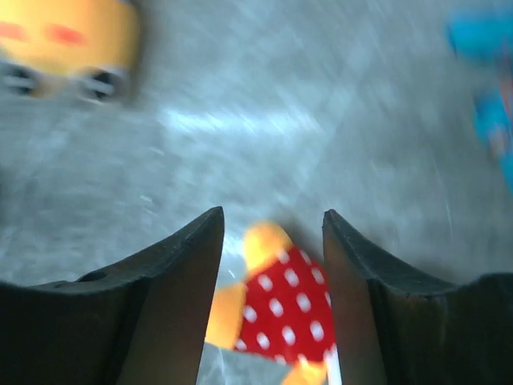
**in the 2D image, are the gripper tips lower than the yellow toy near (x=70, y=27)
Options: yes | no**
yes

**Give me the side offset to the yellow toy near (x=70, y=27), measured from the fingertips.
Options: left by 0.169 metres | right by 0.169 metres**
left by 0.169 metres

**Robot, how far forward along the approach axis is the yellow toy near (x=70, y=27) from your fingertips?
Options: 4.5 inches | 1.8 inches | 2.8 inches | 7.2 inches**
7.2 inches

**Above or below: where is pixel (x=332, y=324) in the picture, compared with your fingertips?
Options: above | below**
below

